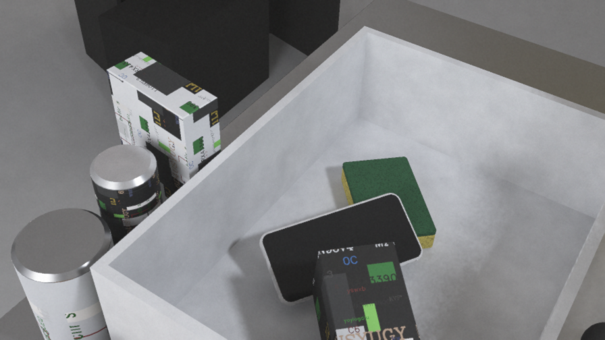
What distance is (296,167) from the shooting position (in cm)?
71.3

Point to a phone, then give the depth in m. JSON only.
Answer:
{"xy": [331, 232], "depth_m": 0.627}

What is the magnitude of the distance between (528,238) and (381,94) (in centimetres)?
22.4

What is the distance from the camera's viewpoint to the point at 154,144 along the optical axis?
592 mm

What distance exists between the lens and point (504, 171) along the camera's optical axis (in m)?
0.734

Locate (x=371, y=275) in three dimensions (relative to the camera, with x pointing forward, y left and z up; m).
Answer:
(0.524, -0.053, -0.081)

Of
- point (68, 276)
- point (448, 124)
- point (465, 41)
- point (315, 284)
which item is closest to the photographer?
point (68, 276)

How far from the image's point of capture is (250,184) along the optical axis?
2.090 ft

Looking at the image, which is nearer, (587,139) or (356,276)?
(356,276)

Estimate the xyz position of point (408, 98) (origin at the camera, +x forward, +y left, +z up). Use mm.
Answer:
(749, -117, 79)

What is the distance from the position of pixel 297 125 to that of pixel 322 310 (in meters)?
0.202

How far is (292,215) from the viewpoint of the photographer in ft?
2.271

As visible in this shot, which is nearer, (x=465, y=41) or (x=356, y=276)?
(x=356, y=276)

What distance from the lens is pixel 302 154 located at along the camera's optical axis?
2.335 ft

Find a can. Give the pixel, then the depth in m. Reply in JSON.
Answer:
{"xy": [63, 272], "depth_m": 0.500}

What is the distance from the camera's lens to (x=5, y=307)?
165.7 cm

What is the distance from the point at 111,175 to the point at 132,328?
0.120 metres

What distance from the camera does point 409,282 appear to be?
63.6cm

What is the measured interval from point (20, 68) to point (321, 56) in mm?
1779
